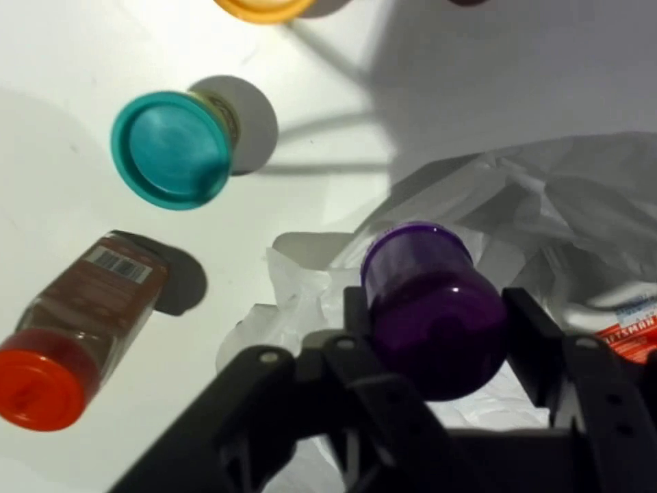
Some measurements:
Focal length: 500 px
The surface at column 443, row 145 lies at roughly 261 millimetres from the camera.
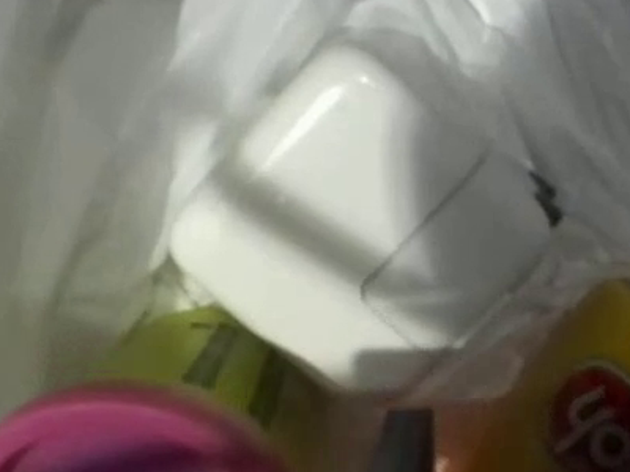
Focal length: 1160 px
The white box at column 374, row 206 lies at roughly 170 millimetres from the camera.
